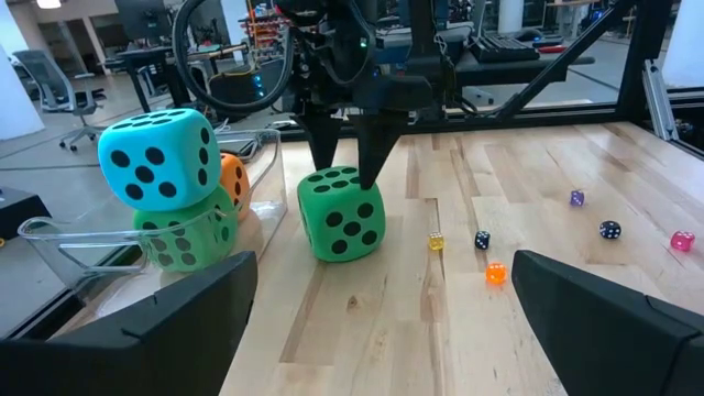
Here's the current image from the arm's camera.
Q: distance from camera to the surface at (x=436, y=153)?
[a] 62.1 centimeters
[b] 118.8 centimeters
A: [a] 62.1 centimeters
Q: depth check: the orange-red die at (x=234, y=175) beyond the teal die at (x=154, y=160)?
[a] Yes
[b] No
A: [a] Yes
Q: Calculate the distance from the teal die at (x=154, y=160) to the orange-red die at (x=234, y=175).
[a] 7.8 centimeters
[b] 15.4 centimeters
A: [b] 15.4 centimeters
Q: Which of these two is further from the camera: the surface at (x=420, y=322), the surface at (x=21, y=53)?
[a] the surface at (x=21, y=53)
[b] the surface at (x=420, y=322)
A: [a] the surface at (x=21, y=53)
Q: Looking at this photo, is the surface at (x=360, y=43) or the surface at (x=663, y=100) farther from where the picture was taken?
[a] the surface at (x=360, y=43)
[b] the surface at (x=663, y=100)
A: [b] the surface at (x=663, y=100)
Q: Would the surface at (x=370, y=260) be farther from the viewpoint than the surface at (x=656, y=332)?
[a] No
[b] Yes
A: [b] Yes
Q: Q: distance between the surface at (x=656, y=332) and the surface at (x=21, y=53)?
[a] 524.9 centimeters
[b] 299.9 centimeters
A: [a] 524.9 centimeters
